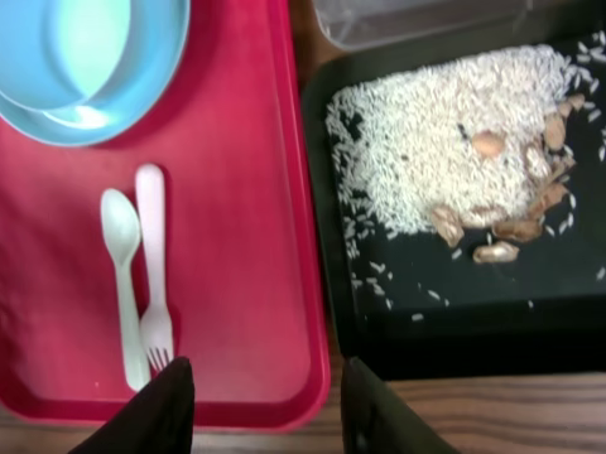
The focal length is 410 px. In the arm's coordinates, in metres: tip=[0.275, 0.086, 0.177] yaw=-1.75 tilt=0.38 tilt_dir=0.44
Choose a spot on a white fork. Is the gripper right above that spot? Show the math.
White fork: pixel (150, 193)
Going straight down, the gripper lands at: (327, 251)
Error right in the picture ~ -0.128 m
Error up in the picture ~ 0.034 m
Picture right, in the arm's axes = (cos(yaw), sin(yaw)) = (cos(-1.75), sin(-1.75)) = (-0.178, -0.984)
Picture up, in the arm's axes = (-sin(yaw), cos(yaw)) = (0.984, -0.178)
Move = error right * picture right + error up * picture up = -0.128 * (-0.178, -0.984) + 0.034 * (0.984, -0.178) = (0.056, 0.120) m
Target = tip + move = (0.275, 0.086) + (0.056, 0.120) = (0.331, 0.206) m
Length of the move = sqrt(0.056**2 + 0.120**2) = 0.132 m
Lined up (within 0.02 m)? 0.132 >= 0.02, so no
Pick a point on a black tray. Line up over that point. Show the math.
Black tray: pixel (596, 325)
Going straight down, the gripper lands at: (327, 251)
Error right in the picture ~ 0.159 m
Error up in the picture ~ -0.040 m
Picture right, in the arm's axes = (cos(yaw), sin(yaw)) = (cos(-1.75), sin(-1.75)) = (-0.178, -0.984)
Picture up, in the arm's axes = (-sin(yaw), cos(yaw)) = (0.984, -0.178)
Move = error right * picture right + error up * picture up = 0.159 * (-0.178, -0.984) + (-0.040) * (0.984, -0.178) = (-0.068, -0.149) m
Target = tip + move = (0.275, 0.086) + (-0.068, -0.149) = (0.207, -0.063) m
Length of the move = sqrt((-0.068)**2 + (-0.149)**2) = 0.164 m
Lined up to begin with (within 0.02 m)? 0.164 >= 0.02, so no
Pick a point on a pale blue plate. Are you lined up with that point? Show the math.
Pale blue plate: pixel (77, 126)
Going straight down, the gripper lands at: (327, 251)
Error right in the picture ~ -0.187 m
Error up in the picture ~ 0.083 m
Picture right, in the arm's axes = (cos(yaw), sin(yaw)) = (cos(-1.75), sin(-1.75)) = (-0.178, -0.984)
Picture up, in the arm's axes = (-sin(yaw), cos(yaw)) = (0.984, -0.178)
Move = error right * picture right + error up * picture up = -0.187 * (-0.178, -0.984) + 0.083 * (0.984, -0.178) = (0.115, 0.169) m
Target = tip + move = (0.275, 0.086) + (0.115, 0.169) = (0.390, 0.255) m
Length of the move = sqrt(0.115**2 + 0.169**2) = 0.204 m
Lined up (within 0.02 m)? 0.204 >= 0.02, so no
